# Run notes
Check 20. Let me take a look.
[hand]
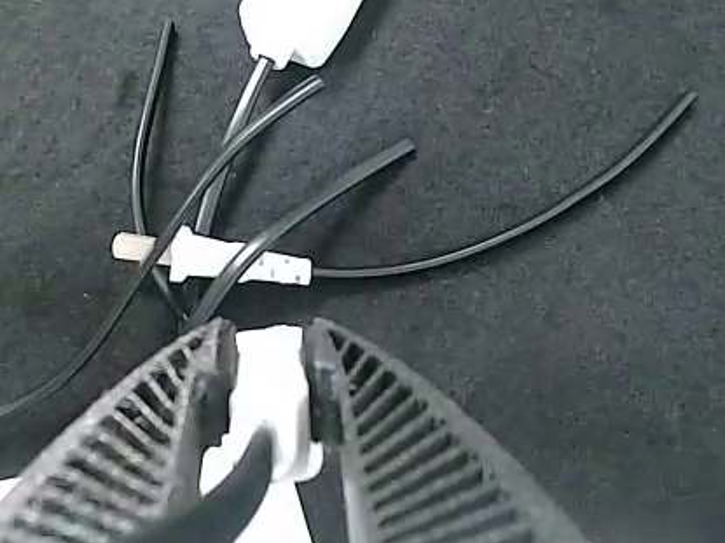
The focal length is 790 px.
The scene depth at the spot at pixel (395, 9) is 25.3 cm.
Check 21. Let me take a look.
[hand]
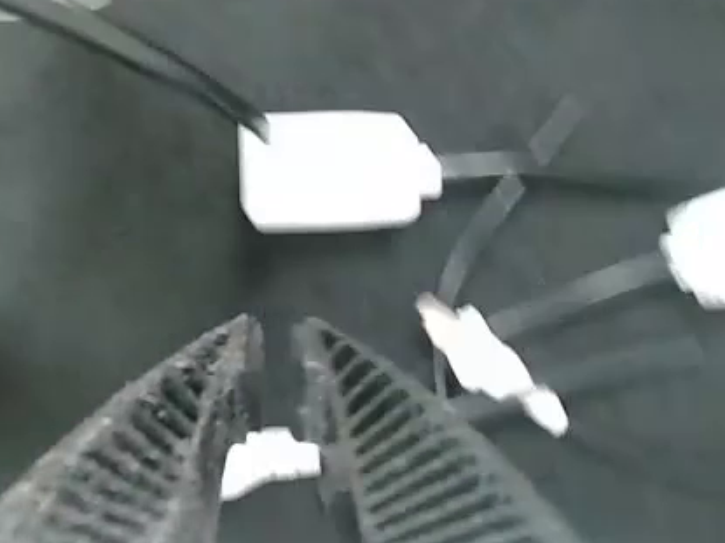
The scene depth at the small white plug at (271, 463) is 23.6 cm.
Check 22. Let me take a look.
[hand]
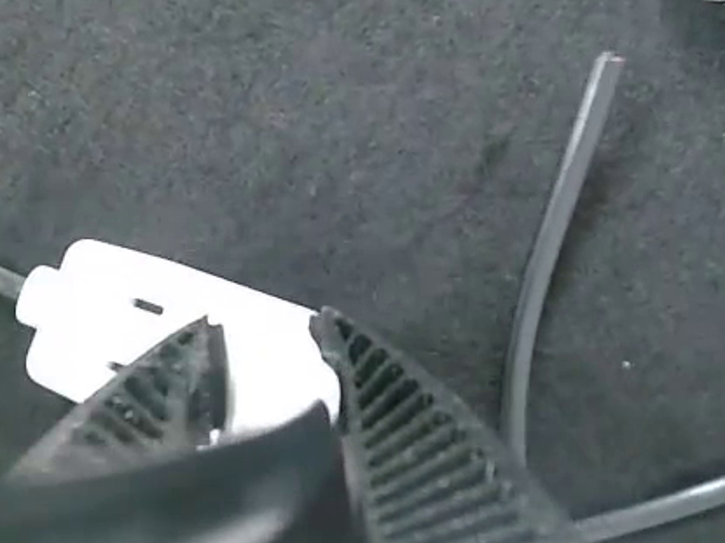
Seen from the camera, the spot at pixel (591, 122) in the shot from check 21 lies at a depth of 26.0 cm.
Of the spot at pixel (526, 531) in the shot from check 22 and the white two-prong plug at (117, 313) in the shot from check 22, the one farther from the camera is the white two-prong plug at (117, 313) in the shot from check 22.
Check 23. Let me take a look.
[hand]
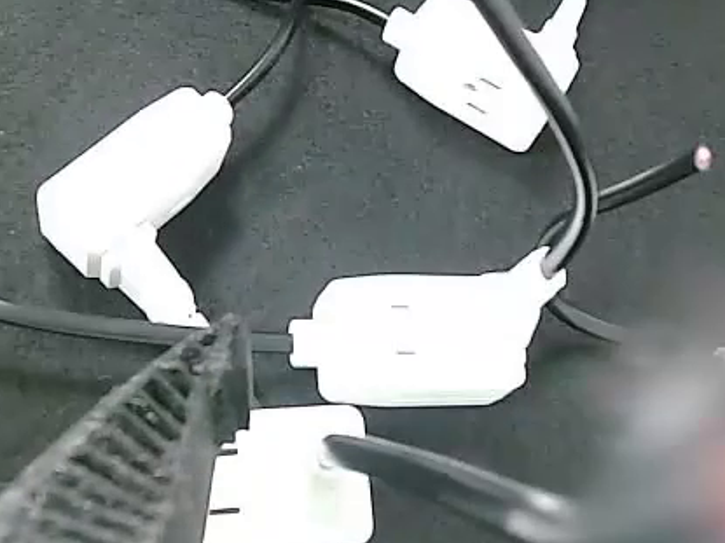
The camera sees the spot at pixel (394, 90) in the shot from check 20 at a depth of 24.3 cm.
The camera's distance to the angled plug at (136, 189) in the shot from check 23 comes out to 18.9 cm.
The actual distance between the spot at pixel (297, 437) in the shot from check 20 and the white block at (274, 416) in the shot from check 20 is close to 0.5 cm.
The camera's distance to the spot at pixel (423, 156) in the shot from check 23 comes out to 24.1 cm.
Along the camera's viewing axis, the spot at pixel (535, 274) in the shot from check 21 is 25.3 cm out.
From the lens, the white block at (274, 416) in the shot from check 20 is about 12.2 cm away.
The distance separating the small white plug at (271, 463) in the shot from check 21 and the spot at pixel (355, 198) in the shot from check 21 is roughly 8.2 cm.
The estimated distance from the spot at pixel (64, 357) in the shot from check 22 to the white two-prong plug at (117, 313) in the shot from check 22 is 1.2 cm.
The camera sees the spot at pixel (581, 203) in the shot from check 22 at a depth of 15.7 cm.
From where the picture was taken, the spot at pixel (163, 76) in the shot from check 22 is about 16.2 cm away.
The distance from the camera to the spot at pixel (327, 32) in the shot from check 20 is 23.5 cm.
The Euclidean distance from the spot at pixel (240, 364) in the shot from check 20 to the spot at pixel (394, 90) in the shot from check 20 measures 13.8 cm.
